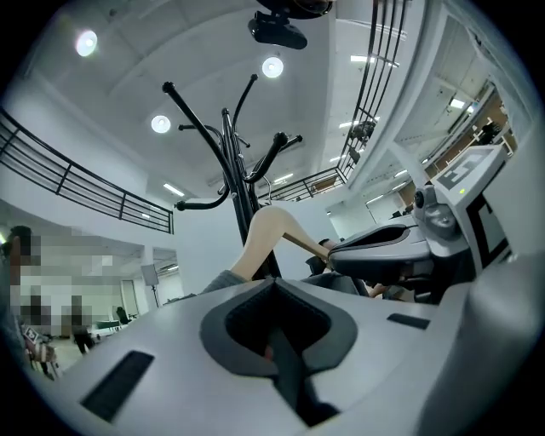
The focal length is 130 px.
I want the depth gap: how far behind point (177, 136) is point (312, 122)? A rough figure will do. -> 1.0 meters
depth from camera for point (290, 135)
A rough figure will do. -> 4.7 meters
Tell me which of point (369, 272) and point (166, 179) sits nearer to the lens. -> point (369, 272)
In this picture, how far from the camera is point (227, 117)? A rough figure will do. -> 0.4 meters
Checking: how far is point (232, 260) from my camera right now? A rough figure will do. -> 2.7 meters
